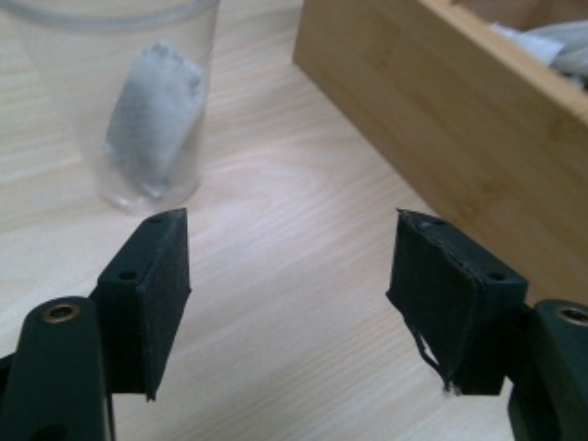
[request] Where along the depth axis is pixel x=423, y=90, counting from the camera, in millimeters?
[reply] about 179 mm
[request] Distance between pixel x=471, y=103 and pixel x=423, y=90 please
(in millimeters)
[reply] about 23 mm
[request] Who is nearer to the camera, pixel x=333, y=383 or pixel x=74, y=65?
[reply] pixel x=74, y=65
[request] Please report the distance between the lens and pixel x=256, y=118. (in millimeters)
[reply] about 217 mm
[request] quick q: pixel x=83, y=147 under 100 mm from the cam?
[reply] no
[request] Pixel x=454, y=327 and pixel x=471, y=103: which of them is farther from the lens?
[reply] pixel x=471, y=103
[request] What's the distance between pixel x=454, y=327 and pixel x=333, y=383, in millimeters?
[reply] about 78 mm
[request] How far off is pixel x=83, y=147 from pixel x=74, y=65, in millimeters?
[reply] about 45 mm
